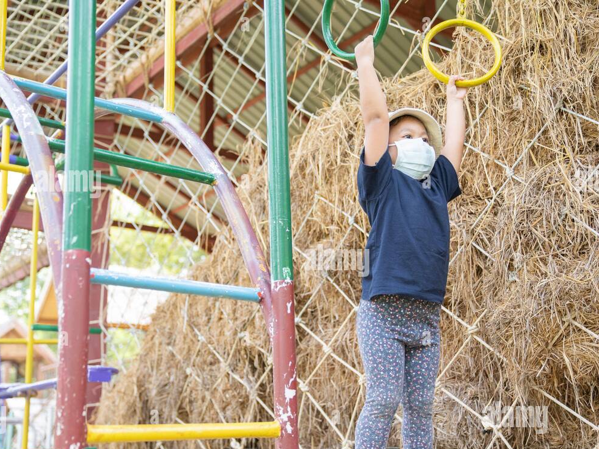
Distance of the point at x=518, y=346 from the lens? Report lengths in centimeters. 290.5 centimeters
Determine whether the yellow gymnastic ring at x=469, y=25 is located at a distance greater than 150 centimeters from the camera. yes
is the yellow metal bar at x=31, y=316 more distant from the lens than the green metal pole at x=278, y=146 yes
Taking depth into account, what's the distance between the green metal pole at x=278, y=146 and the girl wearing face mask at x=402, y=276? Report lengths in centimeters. 51.9 centimeters
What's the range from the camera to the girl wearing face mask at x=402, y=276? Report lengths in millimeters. 2746 millimeters
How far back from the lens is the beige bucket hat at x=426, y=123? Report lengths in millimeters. 2998 millimeters
